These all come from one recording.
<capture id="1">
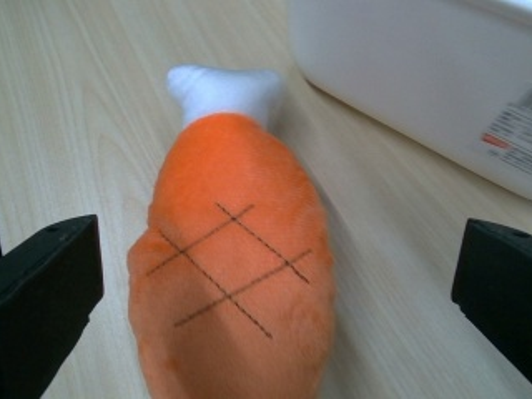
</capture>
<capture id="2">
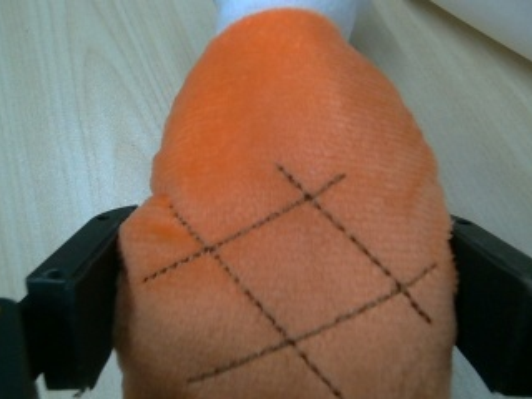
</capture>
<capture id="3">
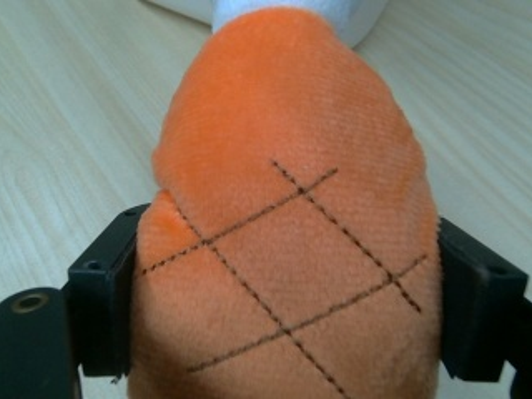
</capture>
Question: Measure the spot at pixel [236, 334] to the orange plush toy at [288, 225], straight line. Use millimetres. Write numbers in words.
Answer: Twenty-two millimetres

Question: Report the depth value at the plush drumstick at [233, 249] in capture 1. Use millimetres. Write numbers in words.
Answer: One hundred seventeen millimetres

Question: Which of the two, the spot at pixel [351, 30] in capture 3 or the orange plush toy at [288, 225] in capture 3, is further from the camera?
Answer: The spot at pixel [351, 30] in capture 3

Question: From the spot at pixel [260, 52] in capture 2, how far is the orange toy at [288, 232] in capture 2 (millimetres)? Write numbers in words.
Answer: Thirty-seven millimetres

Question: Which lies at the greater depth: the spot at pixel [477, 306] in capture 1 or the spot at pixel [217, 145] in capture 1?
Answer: The spot at pixel [217, 145] in capture 1

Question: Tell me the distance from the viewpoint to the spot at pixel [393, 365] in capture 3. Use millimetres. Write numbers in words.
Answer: Sixty-eight millimetres

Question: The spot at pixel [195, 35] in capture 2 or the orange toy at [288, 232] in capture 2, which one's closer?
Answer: The orange toy at [288, 232] in capture 2

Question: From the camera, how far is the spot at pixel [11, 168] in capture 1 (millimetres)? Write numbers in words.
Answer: One hundred ninety-six millimetres

